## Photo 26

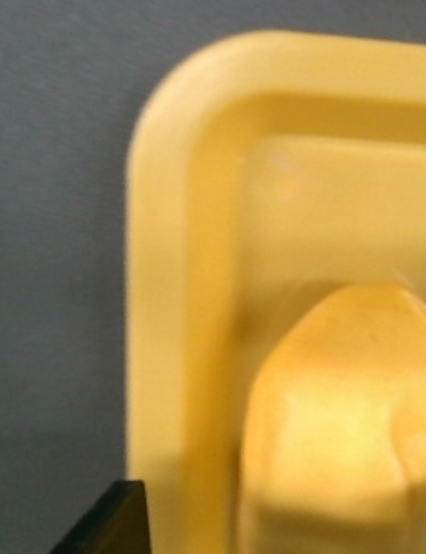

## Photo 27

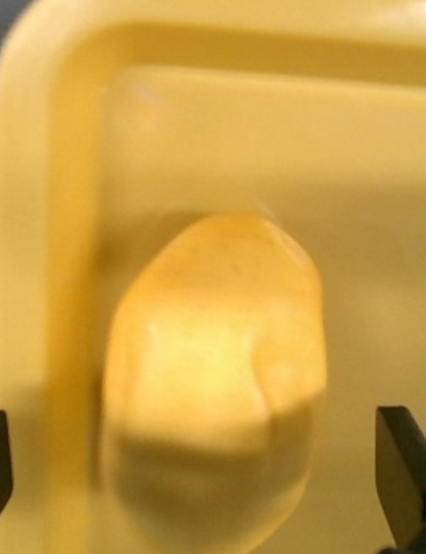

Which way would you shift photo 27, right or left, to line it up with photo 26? right
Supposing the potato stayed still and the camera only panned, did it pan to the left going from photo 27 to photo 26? yes
